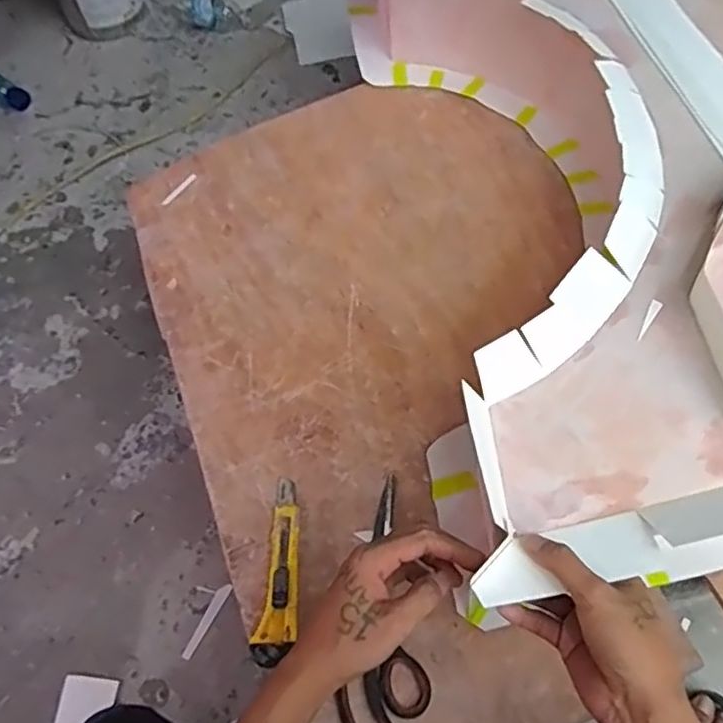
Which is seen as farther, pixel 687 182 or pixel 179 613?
pixel 179 613

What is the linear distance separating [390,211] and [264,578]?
452 millimetres

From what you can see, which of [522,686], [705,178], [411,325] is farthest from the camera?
[411,325]

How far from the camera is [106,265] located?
116.9 centimetres

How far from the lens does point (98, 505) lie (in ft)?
3.079

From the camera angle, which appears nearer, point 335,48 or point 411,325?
point 411,325

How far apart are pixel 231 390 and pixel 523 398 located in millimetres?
334

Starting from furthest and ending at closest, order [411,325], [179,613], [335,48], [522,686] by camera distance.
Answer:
[335,48] → [179,613] → [411,325] → [522,686]

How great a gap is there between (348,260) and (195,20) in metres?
0.938

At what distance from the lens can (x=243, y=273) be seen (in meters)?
0.802

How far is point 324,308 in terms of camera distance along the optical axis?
758 millimetres

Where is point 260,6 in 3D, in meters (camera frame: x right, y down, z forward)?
(-0.209, -0.761, 1.491)

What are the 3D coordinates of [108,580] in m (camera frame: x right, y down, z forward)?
(-0.326, 0.288, 0.881)

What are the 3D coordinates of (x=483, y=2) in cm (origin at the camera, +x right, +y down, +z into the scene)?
(15.8, -45.1, 84.8)

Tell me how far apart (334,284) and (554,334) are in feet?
1.028

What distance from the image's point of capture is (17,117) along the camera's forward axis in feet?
4.610

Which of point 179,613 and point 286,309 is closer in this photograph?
point 286,309

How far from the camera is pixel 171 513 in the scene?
0.920 metres

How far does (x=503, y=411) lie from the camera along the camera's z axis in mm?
520

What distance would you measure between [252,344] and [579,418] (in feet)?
1.269

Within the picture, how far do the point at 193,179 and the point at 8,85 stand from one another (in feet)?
2.568

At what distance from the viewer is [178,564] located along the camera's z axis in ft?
2.893

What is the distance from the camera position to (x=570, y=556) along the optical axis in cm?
42.1
